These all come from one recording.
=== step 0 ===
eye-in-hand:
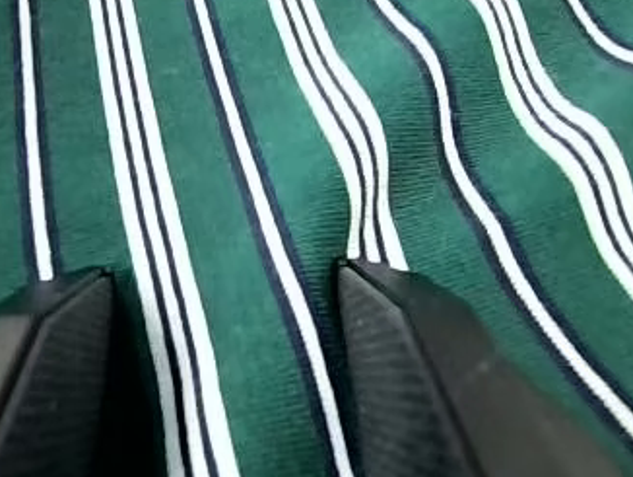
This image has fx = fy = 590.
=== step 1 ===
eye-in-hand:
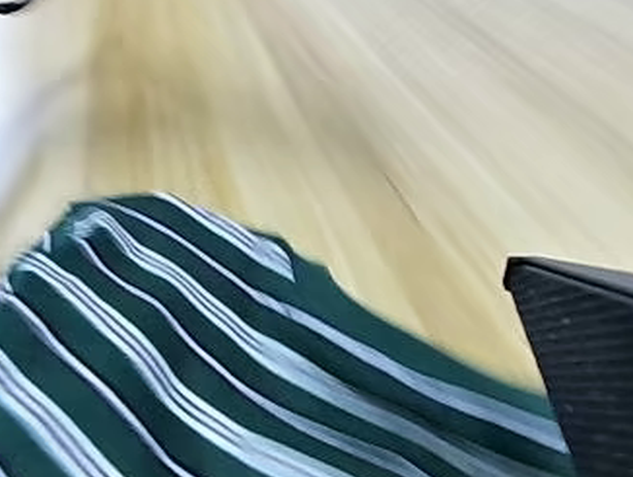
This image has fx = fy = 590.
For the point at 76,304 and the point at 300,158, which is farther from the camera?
The point at 300,158.
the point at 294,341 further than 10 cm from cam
Yes.
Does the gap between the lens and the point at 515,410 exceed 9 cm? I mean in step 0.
No.
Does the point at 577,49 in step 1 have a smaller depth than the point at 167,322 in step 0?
No.
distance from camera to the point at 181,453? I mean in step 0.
Approximately 8.8 cm.
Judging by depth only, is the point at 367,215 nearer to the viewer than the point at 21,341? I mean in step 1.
No.
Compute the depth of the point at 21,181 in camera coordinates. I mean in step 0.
Approximately 10.2 cm.
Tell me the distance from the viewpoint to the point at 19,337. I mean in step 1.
Approximately 18.9 cm.
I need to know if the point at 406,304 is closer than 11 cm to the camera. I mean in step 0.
Yes.
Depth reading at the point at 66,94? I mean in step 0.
Approximately 11.1 cm.
